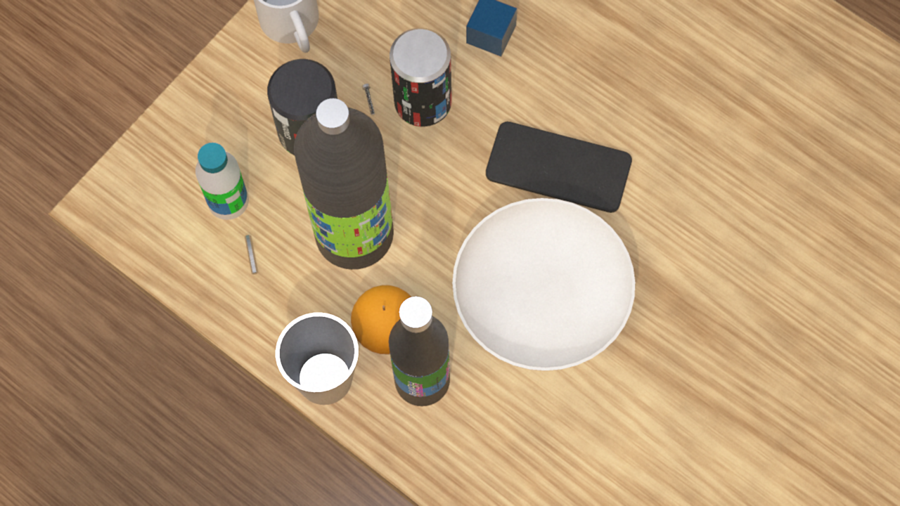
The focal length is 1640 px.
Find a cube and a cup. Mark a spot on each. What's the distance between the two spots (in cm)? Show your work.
Cube: pixel (491, 26), depth ≈ 186.6 cm
Cup: pixel (318, 357), depth ≈ 177.5 cm
Gap across the image ≈ 41.6 cm
Depth gap = 186.6 - 177.5 = 9.1 cm
Distance = √(gap across the image² + depth gap²) = √(41.6² + 9.1²) = 42.6 cm
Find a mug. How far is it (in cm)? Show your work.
Location: (288, 20)
Edge pixels: (260, 26), (316, 26)
Apparent span = 316 - 260 = 56 px
True span ≈ 6.4 cm
Depth = focal length · true span / apparent span = 1640 · 6.4 / 56 = 187.4 cm
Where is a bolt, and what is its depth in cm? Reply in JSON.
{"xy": [366, 89], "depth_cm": 188.2}
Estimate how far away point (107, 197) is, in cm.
184.6
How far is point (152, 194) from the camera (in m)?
1.85
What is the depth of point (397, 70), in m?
1.76
